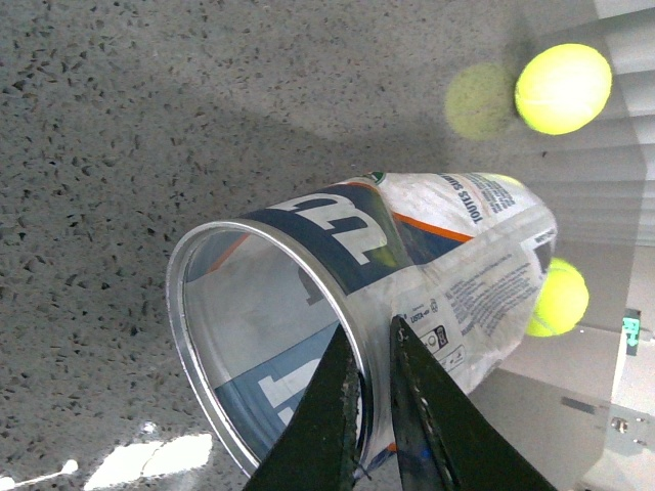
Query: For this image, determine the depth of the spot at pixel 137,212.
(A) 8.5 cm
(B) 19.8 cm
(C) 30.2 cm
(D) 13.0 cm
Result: (D) 13.0 cm
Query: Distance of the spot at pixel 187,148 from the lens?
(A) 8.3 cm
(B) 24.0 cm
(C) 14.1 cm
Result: (C) 14.1 cm
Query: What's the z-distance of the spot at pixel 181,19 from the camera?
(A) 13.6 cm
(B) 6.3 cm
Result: (A) 13.6 cm
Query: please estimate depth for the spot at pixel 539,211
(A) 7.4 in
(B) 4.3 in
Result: (A) 7.4 in
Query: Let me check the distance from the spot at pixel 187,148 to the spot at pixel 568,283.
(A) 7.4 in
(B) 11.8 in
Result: (B) 11.8 in
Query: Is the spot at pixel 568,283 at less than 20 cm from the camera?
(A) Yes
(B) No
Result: (B) No
